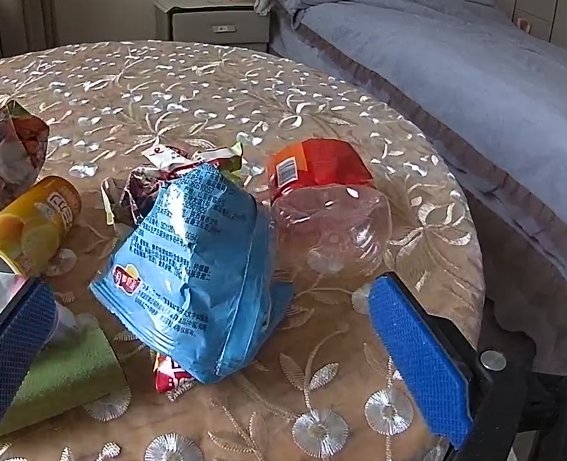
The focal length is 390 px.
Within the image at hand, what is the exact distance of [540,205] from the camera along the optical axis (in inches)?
26.49

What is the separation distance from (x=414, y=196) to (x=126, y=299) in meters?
0.23

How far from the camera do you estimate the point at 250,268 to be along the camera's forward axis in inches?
6.05

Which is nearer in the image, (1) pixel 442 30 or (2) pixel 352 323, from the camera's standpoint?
(2) pixel 352 323

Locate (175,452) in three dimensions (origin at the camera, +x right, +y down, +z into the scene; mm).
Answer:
(-39, 94, 138)

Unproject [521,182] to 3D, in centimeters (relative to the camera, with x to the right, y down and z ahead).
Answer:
(51.3, -7.8, 71.1)

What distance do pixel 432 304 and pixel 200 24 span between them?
5.059 ft

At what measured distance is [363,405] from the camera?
167 mm

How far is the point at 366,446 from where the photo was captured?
150 mm

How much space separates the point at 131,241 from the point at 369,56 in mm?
1135

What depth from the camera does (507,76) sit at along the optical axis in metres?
0.83

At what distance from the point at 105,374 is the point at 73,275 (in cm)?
8.5

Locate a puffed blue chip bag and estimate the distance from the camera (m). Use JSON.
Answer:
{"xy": [199, 270], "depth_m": 0.142}

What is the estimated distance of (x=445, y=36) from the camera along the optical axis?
108.5cm

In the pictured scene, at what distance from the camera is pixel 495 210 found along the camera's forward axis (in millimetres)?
804

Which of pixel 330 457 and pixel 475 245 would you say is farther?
pixel 475 245

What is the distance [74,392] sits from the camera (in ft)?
0.44

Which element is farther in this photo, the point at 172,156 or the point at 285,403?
the point at 172,156

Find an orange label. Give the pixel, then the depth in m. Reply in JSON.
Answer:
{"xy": [319, 166], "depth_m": 0.247}
